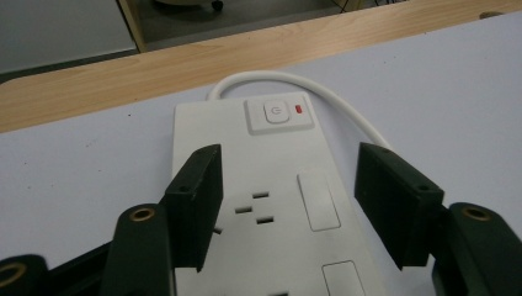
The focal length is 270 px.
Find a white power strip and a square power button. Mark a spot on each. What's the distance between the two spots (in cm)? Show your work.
White power strip: at (288, 249), depth ≈ 11.4 cm
Square power button: at (277, 114), depth ≈ 15.9 cm
Offset across the image ≈ 6.4 cm
Depth offset = 15.9 - 11.4 = 4.5 cm
Total distance = √(offset across the image² + depth offset²) = √(6.4² + 4.5²) = 7.8 cm
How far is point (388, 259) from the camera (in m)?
0.137
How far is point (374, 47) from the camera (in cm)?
24.9
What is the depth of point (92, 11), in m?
1.075
